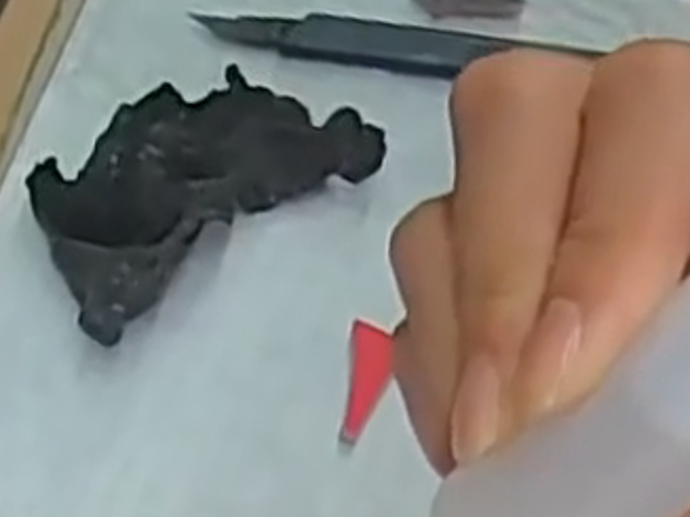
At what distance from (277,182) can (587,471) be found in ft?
0.929

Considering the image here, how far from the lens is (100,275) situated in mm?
410

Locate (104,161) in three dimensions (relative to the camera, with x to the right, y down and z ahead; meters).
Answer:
(-0.070, -0.028, 0.428)

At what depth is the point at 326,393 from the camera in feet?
1.347

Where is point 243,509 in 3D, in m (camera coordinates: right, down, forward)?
(-0.027, 0.068, 0.393)

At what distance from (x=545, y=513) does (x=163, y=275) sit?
25.3cm

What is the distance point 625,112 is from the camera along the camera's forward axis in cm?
17.0

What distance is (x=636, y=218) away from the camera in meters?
0.166

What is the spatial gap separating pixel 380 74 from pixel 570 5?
0.067 meters

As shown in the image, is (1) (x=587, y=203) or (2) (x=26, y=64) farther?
(2) (x=26, y=64)

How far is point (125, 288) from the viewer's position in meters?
0.402

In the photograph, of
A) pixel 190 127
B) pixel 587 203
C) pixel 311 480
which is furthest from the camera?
pixel 190 127

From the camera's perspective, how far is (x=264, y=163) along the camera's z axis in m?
0.436

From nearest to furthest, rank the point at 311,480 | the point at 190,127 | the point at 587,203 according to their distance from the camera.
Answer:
the point at 587,203 < the point at 311,480 < the point at 190,127

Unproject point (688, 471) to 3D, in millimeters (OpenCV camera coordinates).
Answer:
(36, 22, 156)

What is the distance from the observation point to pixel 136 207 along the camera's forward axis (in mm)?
415

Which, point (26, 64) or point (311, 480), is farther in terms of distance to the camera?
point (26, 64)

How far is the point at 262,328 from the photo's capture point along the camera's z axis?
419mm

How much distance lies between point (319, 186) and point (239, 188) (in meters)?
0.025

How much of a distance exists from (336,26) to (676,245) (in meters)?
0.315

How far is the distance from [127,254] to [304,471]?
7.8 centimetres

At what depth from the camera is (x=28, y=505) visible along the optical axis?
1.261 ft
